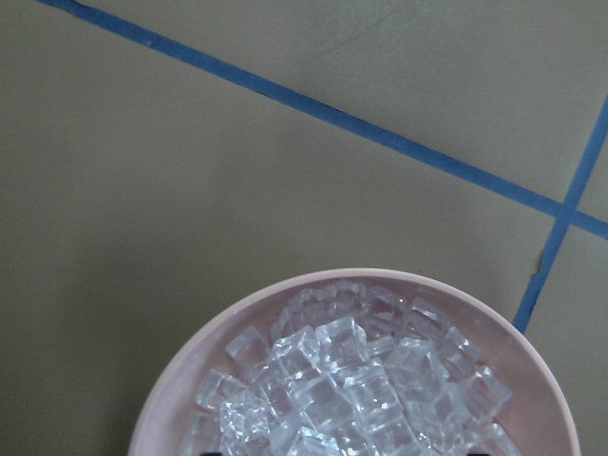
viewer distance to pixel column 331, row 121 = 282 millimetres
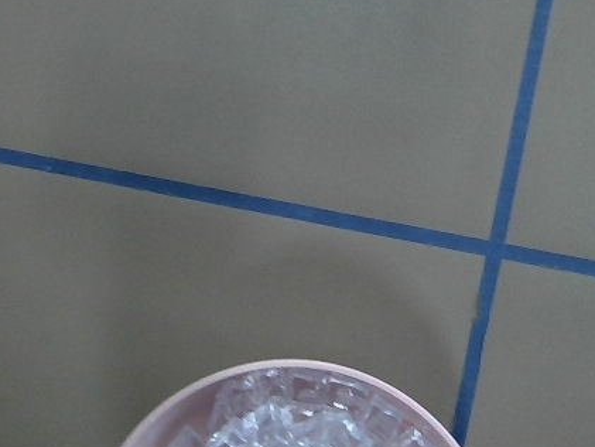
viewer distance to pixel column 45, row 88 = 415 millimetres
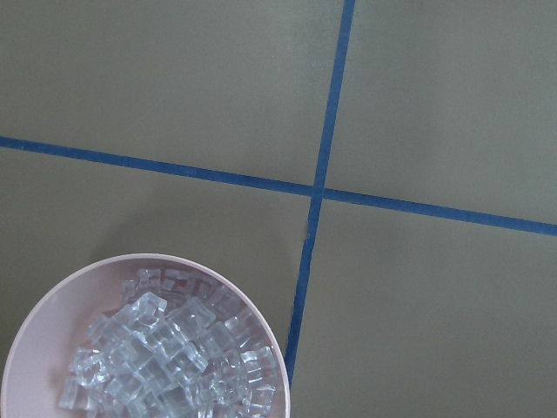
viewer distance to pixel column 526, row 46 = 371 millimetres
